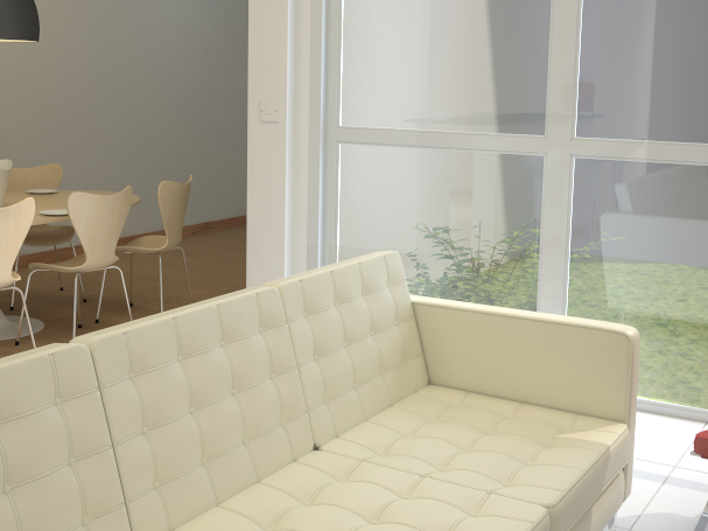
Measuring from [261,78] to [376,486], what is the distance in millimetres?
3203

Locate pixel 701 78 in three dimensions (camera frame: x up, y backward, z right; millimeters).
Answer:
(834, -4579, 1552)

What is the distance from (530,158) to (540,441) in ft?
6.89

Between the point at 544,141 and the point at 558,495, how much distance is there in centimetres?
251

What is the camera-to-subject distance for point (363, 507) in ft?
8.87

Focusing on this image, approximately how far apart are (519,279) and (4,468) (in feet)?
11.2

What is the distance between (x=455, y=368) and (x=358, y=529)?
120 cm

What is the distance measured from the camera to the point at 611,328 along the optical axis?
11.2ft

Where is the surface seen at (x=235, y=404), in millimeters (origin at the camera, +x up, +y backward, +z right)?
(-372, -2799, -320)

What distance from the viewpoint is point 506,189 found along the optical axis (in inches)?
201

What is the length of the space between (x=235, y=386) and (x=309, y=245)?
2.88 m

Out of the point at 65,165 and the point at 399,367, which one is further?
the point at 65,165

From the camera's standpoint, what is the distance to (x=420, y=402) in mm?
3531

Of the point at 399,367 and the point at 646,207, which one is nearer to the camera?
the point at 399,367

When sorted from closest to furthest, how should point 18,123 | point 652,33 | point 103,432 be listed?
point 103,432
point 652,33
point 18,123

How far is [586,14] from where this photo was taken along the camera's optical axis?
479 centimetres

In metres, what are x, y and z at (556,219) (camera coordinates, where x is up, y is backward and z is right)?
(0.22, -5.00, 0.98)

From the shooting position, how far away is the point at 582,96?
486 centimetres

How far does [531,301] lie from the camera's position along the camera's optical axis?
5.14 meters

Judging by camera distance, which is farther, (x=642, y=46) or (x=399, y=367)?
(x=642, y=46)

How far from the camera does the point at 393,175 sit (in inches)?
213

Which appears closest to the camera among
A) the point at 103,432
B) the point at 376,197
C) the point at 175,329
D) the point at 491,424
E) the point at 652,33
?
the point at 103,432

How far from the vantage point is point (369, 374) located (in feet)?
11.2
